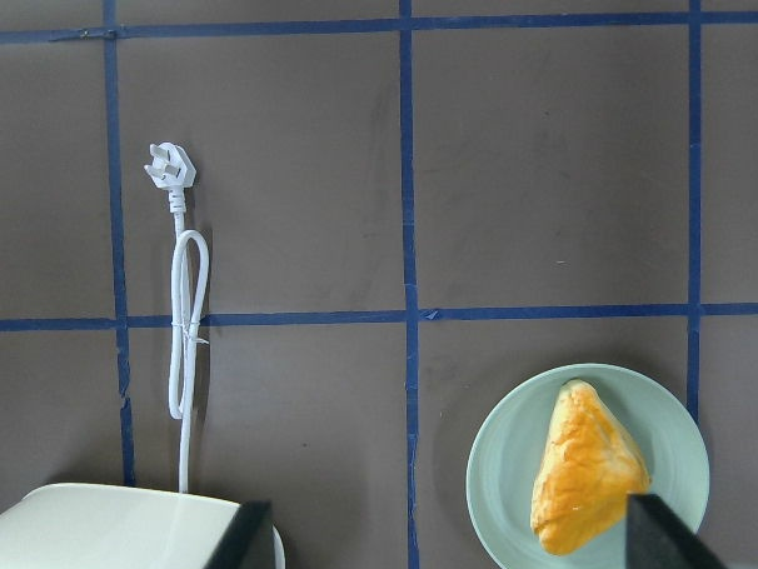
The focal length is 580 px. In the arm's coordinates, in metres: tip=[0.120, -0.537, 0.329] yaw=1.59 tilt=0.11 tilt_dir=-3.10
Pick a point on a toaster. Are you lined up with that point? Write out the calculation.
Toaster: pixel (125, 538)
Spot straight below the gripper: (420, 366)
Error right in the image ≈ -0.215 m
Error up in the image ≈ -0.109 m
Image right, in the arm's axes = (cos(yaw), sin(yaw)) = (cos(1.59), sin(1.59)) = (-0.019, 1.000)
Image up, in the arm's axes = (-sin(yaw), cos(yaw)) = (-1.000, -0.019)
Move = error right · image right + error up · image up = -0.215 · (-0.019, 1.000) + (-0.109) · (-1.000, -0.019) = (0.113, -0.213) m
Goal = tip + move = (0.120, -0.537) + (0.113, -0.213) = (0.233, -0.750) m
Distance to move = √(0.113² + (-0.213)²) = 0.241 m
Lined up (within 0.02 m)? 0.241 ≥ 0.02, so no
